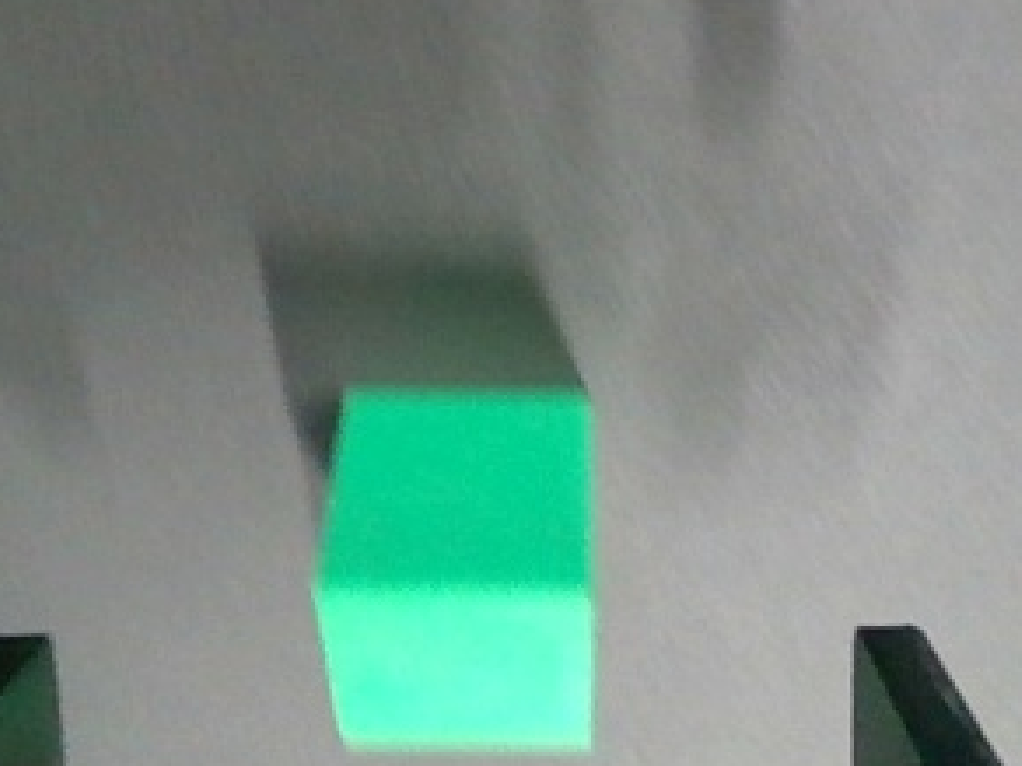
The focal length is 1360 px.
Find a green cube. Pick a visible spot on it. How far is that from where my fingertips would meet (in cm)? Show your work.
Where the fingertips would meet: at (461, 719), depth ≈ 16.4 cm
Green cube: at (453, 561), depth ≈ 16.6 cm
Forward = object depth - fingertip depth = 16.6 - 16.4 = 0.2 cm
Right of the fingertips ≈ -0.1 cm
Down from the fingertips ≈ -1.9 cm
Distance = √(forward² + right² + down²) = √(0.2² + (-0.1)² + (-1.9)²) = 1.9 cm
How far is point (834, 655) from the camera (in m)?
0.230
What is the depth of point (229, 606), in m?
0.224
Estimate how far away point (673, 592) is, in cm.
22.0
